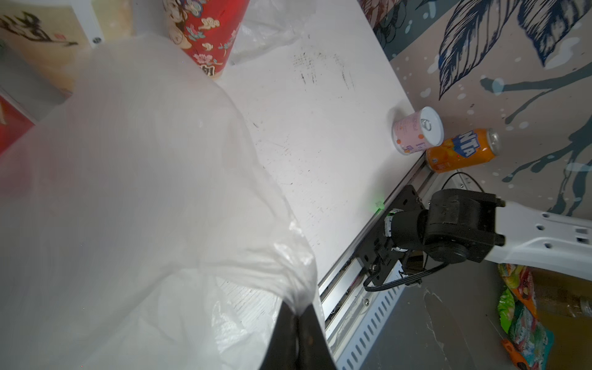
Is the orange Fanta can seen at column 461, row 150 narrow enough to fit between fingers that open to 14cm?
1. No
2. Yes
-> 2
The location of the pink can seen at column 417, row 131: how do I move the orange Fanta can seen at column 461, row 150 there, using the camera's left/right, up/down and forward/back?
1. 10cm to the right, 3cm down, 2cm back
2. 10cm to the left, 3cm up, 2cm back
3. 10cm to the left, 3cm down, 2cm back
4. 10cm to the right, 3cm up, 2cm back
-> 2
